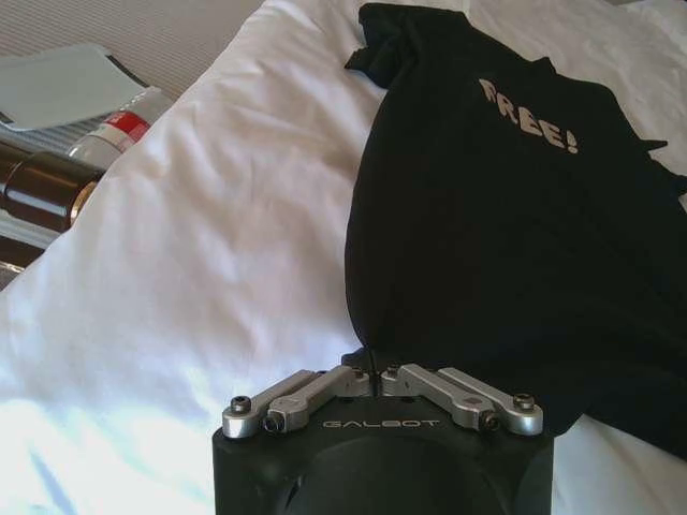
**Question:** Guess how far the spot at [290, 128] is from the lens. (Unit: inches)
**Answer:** 15.7 in

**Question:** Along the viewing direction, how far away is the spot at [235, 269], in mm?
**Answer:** 293 mm

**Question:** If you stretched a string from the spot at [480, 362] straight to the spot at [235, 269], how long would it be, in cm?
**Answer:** 19.6 cm

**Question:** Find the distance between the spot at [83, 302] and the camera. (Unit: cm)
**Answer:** 25.3 cm

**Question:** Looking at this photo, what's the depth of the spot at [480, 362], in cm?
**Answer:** 32.5 cm

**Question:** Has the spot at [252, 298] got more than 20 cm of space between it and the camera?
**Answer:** Yes

